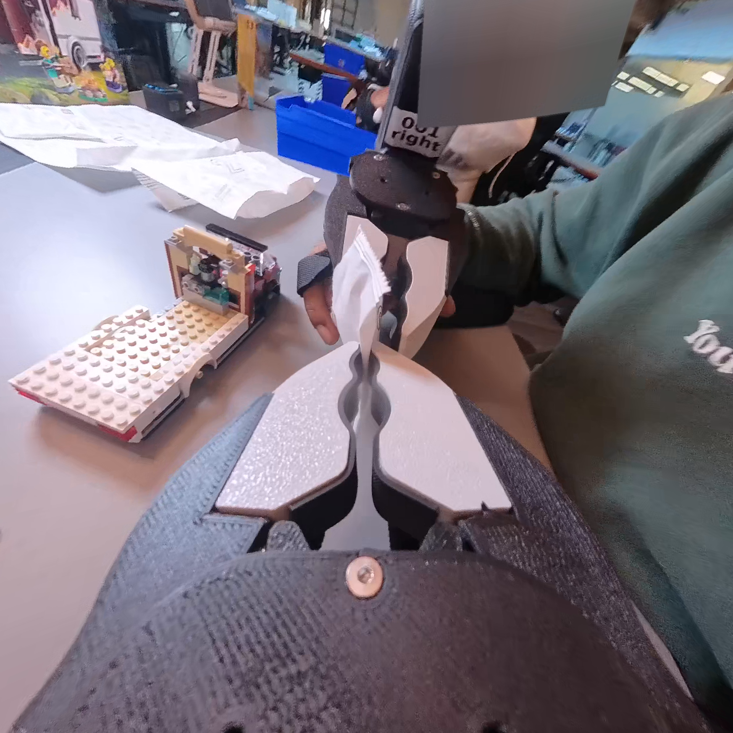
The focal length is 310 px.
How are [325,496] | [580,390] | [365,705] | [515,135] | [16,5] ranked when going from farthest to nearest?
[515,135] → [16,5] → [580,390] → [325,496] → [365,705]

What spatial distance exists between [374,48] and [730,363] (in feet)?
18.227

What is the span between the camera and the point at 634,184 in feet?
0.926

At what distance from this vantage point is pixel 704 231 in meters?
0.207

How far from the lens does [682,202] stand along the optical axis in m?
0.246

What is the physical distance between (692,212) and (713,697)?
0.943ft

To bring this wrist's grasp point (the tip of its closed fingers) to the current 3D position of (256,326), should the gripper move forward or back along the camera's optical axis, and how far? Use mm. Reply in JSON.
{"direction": "forward", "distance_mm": 112}

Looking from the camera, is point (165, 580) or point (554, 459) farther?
point (554, 459)

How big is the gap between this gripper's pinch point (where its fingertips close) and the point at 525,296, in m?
0.348

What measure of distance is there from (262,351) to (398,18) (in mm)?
5847

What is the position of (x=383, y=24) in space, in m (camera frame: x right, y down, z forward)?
(0.240, -4.731, 4.256)

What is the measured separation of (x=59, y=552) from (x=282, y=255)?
0.989ft

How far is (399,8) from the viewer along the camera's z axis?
4.148 meters

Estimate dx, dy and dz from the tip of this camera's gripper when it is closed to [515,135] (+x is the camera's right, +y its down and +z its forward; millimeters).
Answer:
(374, -570, 627)

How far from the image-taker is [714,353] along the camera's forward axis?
18.1cm

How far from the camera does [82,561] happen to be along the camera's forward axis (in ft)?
0.445

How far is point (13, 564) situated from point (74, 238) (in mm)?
271

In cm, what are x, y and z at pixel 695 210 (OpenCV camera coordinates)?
(22.7, -10.8, 21.3)

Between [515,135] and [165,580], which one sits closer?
[165,580]

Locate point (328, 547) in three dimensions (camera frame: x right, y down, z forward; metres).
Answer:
(-0.021, 0.097, 0.165)

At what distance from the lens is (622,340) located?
8.96 inches

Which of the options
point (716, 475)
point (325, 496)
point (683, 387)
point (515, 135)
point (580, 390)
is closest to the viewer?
point (325, 496)

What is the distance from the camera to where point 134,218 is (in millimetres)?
322

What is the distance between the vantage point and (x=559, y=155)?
271.2 cm

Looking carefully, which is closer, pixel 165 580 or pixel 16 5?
pixel 165 580

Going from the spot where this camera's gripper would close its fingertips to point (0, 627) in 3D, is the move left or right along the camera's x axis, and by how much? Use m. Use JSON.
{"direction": "left", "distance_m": 0.138}

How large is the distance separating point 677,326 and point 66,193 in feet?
1.800
